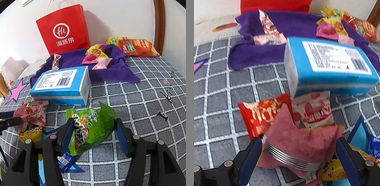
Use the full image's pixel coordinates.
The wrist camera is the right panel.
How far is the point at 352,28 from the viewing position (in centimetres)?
34.2

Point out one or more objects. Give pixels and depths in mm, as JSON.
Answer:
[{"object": "pink packet", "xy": [301, 144], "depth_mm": 104}]

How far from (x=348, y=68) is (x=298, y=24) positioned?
9.67 inches

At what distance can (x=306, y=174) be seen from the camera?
0.106 m

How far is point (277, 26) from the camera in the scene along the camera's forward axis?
30.6 cm

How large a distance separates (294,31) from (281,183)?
33.3 centimetres

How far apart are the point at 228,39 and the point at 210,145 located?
237mm

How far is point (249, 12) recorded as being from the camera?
281 millimetres

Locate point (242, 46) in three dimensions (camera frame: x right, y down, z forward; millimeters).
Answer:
(-76, -79, 185)

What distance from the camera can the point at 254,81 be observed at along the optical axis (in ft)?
0.640

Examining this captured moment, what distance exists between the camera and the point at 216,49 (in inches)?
9.04

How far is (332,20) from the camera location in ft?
0.922

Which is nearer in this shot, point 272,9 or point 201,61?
point 201,61

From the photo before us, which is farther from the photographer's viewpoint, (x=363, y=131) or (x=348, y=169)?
(x=363, y=131)

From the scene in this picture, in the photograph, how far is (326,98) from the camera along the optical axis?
0.166 meters

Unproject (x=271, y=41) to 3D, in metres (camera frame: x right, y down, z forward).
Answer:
(-0.033, -0.105, 0.228)

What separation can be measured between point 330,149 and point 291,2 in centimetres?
40.0

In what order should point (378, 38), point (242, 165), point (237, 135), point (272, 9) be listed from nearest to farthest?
point (242, 165)
point (237, 135)
point (272, 9)
point (378, 38)
